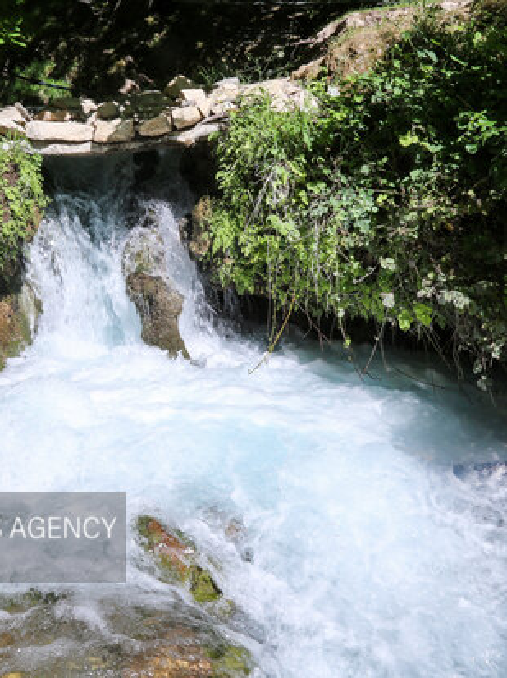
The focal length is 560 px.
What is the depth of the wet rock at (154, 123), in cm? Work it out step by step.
Edge pixels: (136, 131), (171, 117)
Actual span ≈ 40.9 cm
Span in pixels = √((171 − 136)² + (131 − 117)²) = 38 px
Distance = focal length × actual span / span in pixels = 560 × 40.9 / 38 = 602.7 cm
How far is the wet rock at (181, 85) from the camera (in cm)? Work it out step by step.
Edge pixels: (165, 94), (189, 78)
Actual span ≈ 34.0 cm
Span in pixels = √((189 − 165)² + (94 − 78)²) = 29 px
Distance = focal length × actual span / span in pixels = 560 × 34.0 / 29 = 656.6 cm
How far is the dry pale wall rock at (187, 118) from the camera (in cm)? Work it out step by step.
Edge pixels: (171, 117), (203, 117)
Actual span ≈ 34.8 cm
Span in pixels = 203 − 171 = 32 px
Distance = focal length × actual span / span in pixels = 560 × 34.8 / 32 = 609.0 cm
